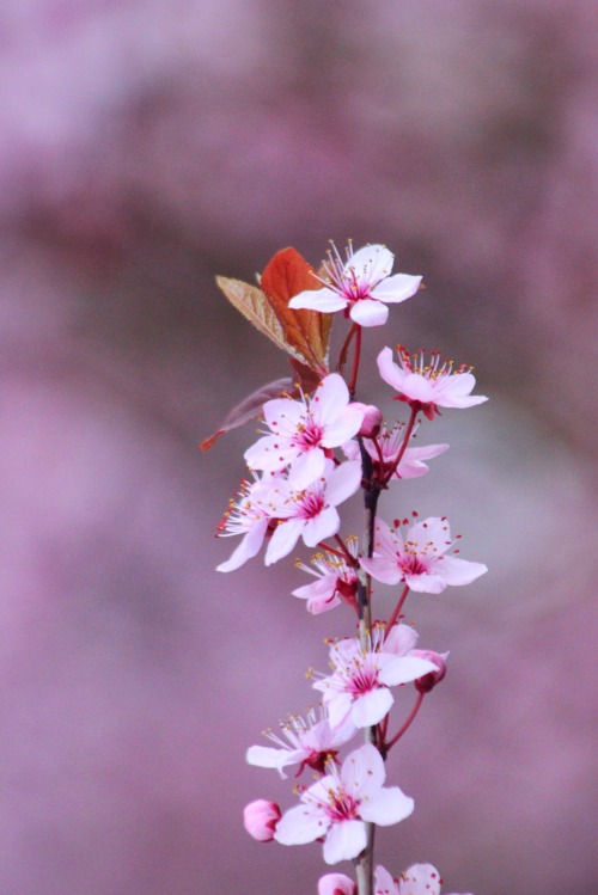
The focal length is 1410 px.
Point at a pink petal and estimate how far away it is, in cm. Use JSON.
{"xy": [318, 300], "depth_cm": 25.2}
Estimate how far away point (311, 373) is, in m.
0.264
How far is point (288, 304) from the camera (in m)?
0.261
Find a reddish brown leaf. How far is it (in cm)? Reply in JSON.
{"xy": [301, 320], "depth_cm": 26.3}
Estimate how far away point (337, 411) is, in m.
0.246
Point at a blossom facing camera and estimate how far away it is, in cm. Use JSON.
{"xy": [345, 807], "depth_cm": 24.1}
